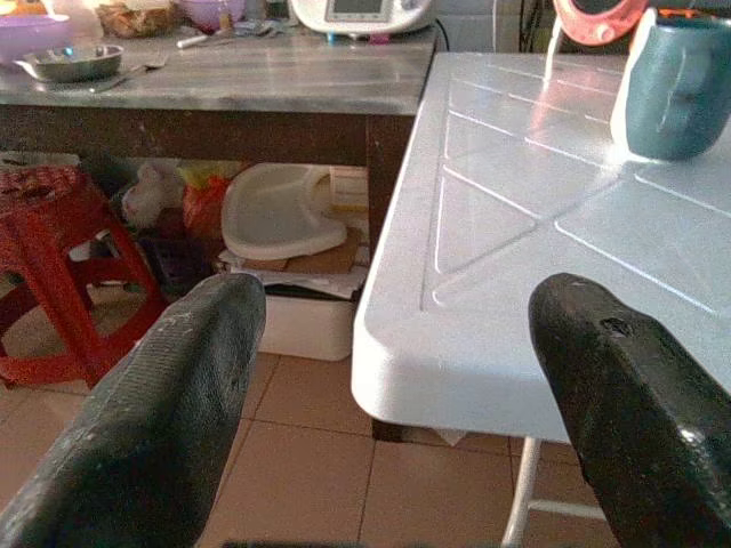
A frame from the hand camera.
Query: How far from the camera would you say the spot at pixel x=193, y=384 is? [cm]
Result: 6.5 centimeters.
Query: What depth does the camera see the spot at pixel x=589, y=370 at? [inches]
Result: 3.1 inches.
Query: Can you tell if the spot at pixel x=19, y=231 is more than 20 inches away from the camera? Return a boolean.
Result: True
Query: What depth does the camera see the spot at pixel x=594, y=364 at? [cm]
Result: 7.6 centimeters.
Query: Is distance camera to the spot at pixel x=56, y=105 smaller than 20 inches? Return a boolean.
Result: False
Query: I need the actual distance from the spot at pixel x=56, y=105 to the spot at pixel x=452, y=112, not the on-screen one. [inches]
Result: 20.7 inches.
